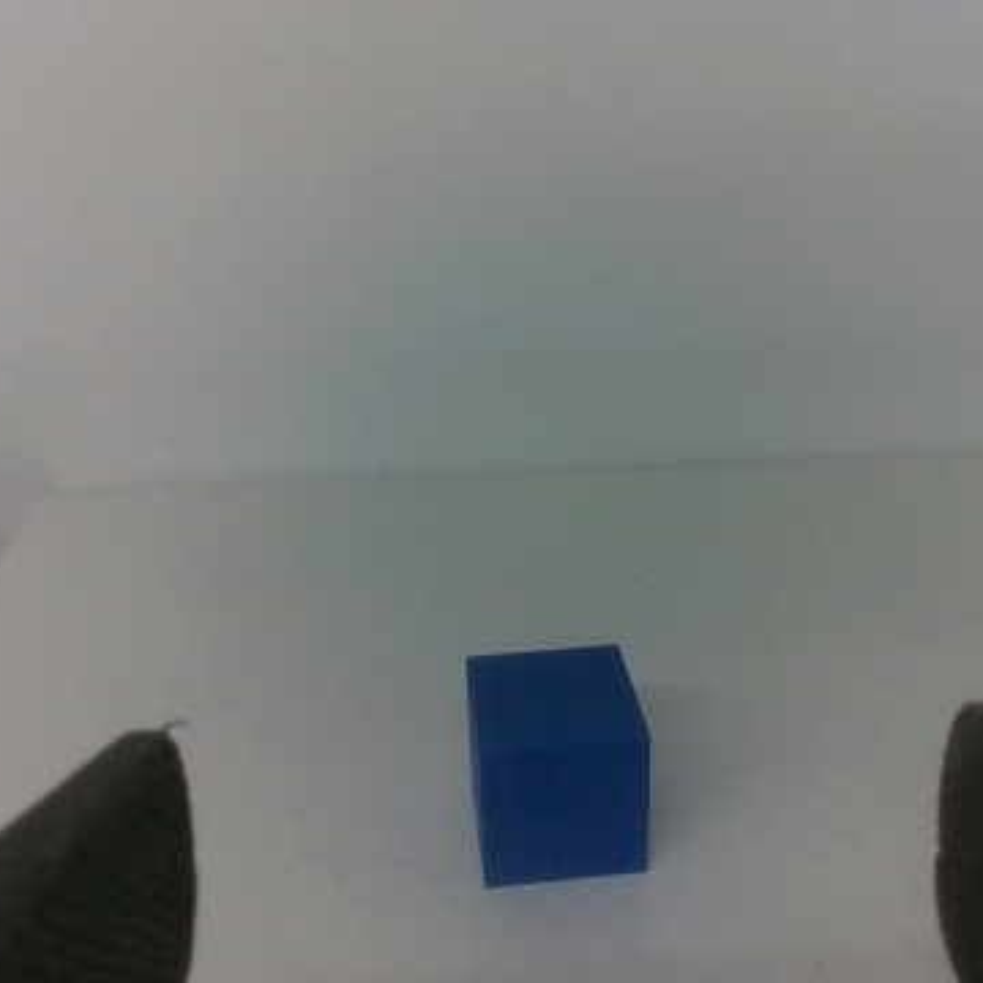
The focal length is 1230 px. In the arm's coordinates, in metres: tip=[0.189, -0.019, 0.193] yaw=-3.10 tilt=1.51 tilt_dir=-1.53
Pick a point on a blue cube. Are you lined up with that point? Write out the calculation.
Blue cube: at (552, 760)
Going straight down, the gripper lands: below the picture
Gap right in the picture ≈ 0.005 m
Gap up in the picture ≈ 0.192 m
Picture right, in the arm's axes = (cos(yaw), sin(yaw)) = (cos(-3.10), sin(-3.10)) = (-0.999, -0.042)
Picture up, in the arm's axes = (-sin(yaw), cos(yaw)) = (0.042, -0.999)
Move = gap right · picture right + gap up · picture up = 0.005 · (-0.999, -0.042) + 0.192 · (0.042, -0.999) = (0.003, -0.192) m
Target = tip + move = (0.189, -0.019) + (0.003, -0.192) = (0.192, -0.211) m
Distance to move = √(0.003² + (-0.192)²) = 0.192 m
Lined up (within 0.02 m)? 0.192 ≥ 0.02, so no
